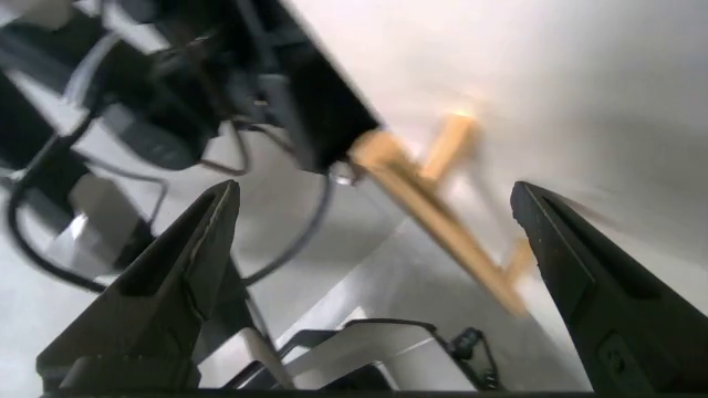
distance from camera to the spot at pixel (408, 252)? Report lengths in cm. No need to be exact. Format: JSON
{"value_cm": 91}
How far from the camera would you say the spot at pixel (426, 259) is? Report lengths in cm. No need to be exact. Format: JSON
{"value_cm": 86}
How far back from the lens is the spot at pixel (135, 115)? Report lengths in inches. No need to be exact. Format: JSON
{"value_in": 11}
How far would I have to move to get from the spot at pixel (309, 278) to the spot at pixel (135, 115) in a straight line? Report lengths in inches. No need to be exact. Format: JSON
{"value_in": 28}
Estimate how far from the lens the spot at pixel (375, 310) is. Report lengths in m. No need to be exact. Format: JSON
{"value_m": 0.89}
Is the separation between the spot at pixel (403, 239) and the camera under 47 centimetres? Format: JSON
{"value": false}
